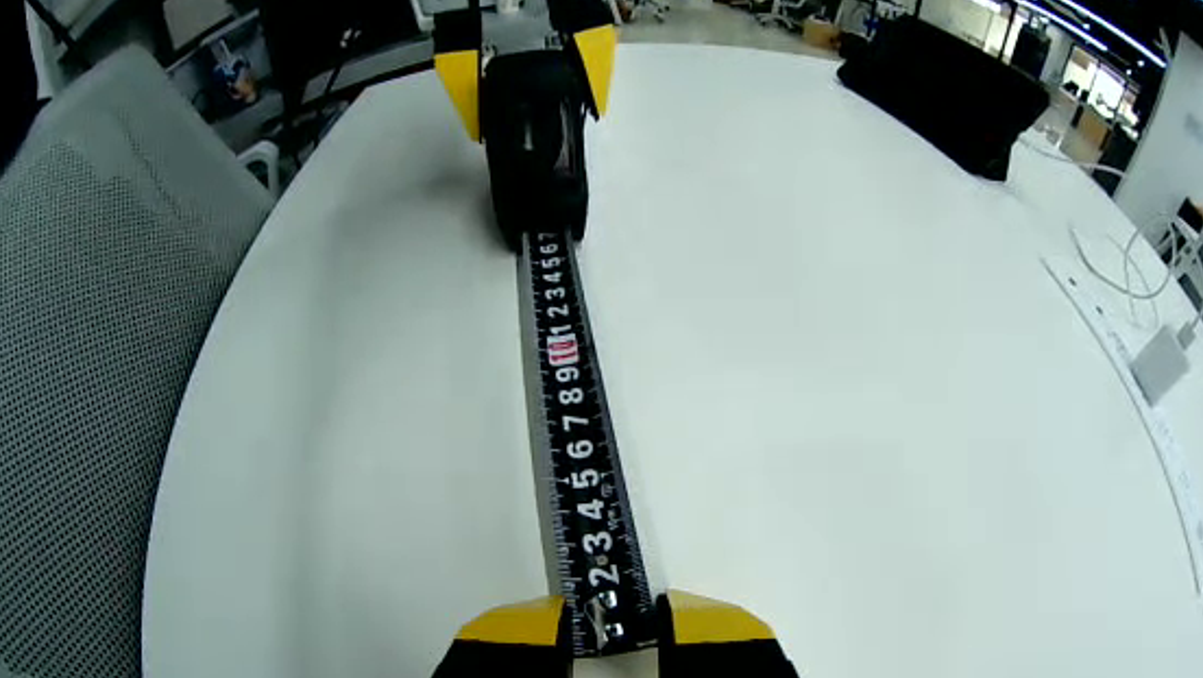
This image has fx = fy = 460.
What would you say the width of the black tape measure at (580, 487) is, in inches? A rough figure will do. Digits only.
1

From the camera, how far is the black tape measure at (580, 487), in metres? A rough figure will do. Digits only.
0.14

